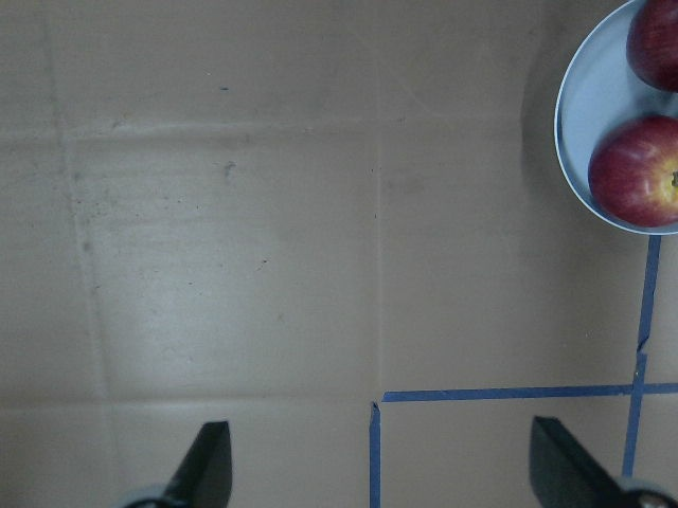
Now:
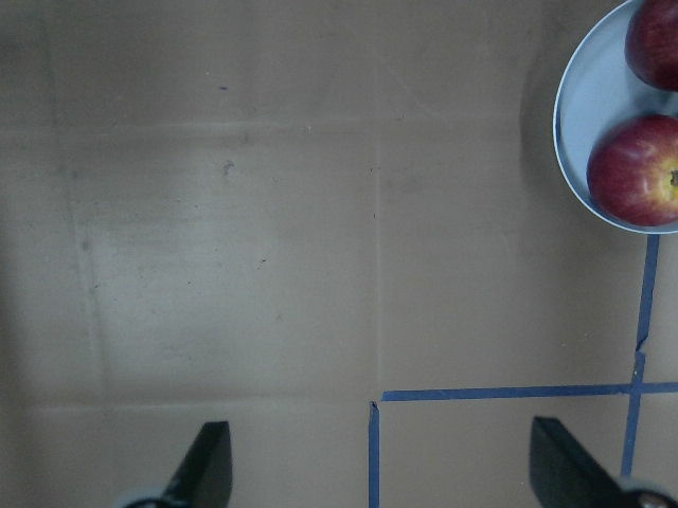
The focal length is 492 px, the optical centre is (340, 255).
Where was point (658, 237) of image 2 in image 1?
[660, 238]
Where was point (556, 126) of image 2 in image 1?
[558, 127]
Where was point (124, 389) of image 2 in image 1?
[125, 390]
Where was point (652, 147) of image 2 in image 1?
[653, 148]
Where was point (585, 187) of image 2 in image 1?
[586, 188]
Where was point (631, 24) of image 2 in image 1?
[633, 25]
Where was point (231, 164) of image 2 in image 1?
[232, 165]
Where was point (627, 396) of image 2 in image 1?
[628, 397]
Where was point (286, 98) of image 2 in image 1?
[287, 99]
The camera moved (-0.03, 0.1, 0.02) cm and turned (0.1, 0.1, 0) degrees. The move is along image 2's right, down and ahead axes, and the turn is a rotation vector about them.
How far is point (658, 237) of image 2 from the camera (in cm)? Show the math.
Match in image 1: (660, 238)
Lens distortion: small
Corrected for the turn = (660, 238) rotated by (-0.1, -0.1, 0) degrees = (659, 239)
Parallax in y = 239 − 237 = 2 px, too small to triangulate
Estimated depth ≈ 41.0 cm
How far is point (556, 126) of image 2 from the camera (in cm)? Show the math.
Match in image 1: (558, 127)
Lens distortion: small
Corrected for the turn = (558, 127) rotated by (-0.1, -0.1, 0) degrees = (557, 128)
Parallax in y = 128 − 126 = 2 px, too small to triangulate
Estimated depth ≈ 37.4 cm
